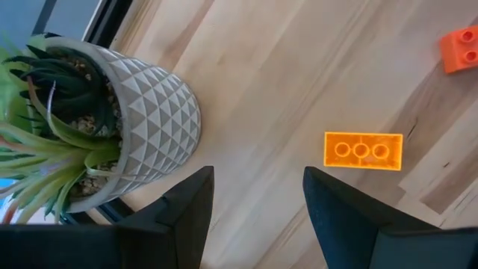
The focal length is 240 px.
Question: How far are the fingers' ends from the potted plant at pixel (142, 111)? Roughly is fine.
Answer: roughly 0.11 m

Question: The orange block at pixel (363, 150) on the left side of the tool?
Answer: nope

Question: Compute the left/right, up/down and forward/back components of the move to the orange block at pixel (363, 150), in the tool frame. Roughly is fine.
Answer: right by 0.10 m; down by 0.03 m; forward by 0.10 m

